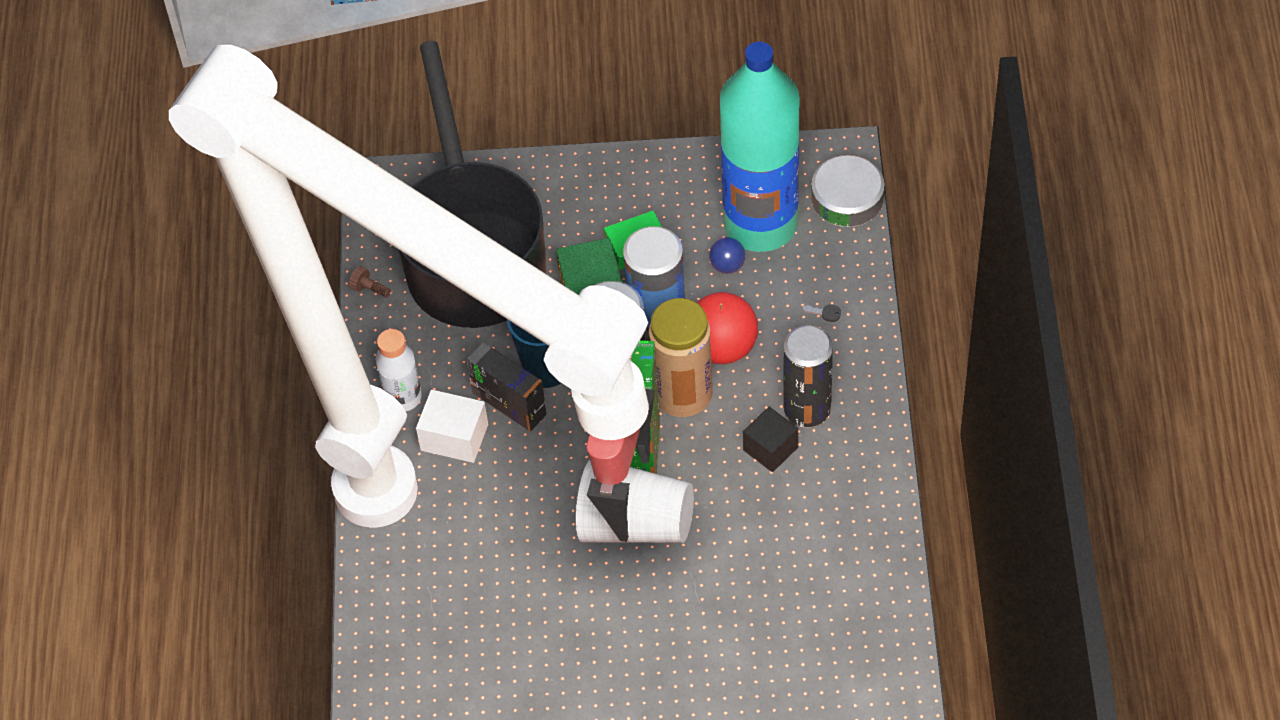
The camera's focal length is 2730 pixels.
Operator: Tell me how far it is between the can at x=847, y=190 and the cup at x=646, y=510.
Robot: 62 cm.
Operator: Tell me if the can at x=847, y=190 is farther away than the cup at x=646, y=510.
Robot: Yes.
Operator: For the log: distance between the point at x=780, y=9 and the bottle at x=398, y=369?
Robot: 153 cm.
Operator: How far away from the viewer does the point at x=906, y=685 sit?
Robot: 288 cm.
